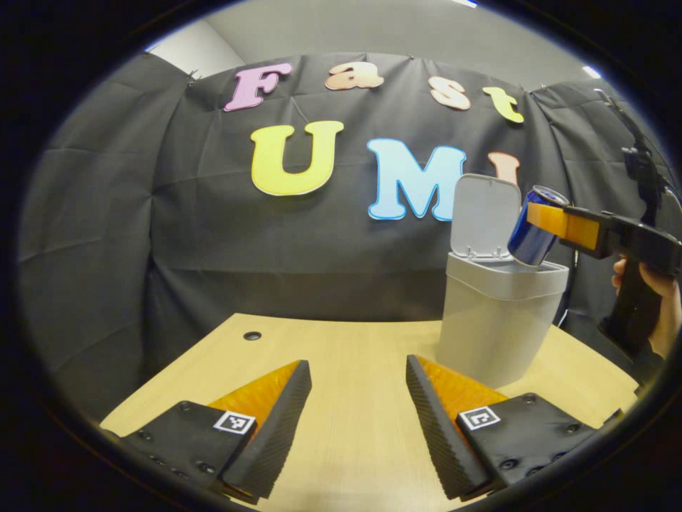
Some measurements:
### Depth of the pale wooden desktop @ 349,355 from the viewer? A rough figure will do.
54 cm

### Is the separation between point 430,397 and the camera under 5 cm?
No

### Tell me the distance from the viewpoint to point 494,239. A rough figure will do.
46 cm

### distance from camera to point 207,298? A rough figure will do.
80 cm

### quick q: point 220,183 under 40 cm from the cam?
No

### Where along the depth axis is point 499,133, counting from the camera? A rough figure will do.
72 cm

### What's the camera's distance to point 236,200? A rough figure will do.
75 cm

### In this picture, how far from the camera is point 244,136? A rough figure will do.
72 cm

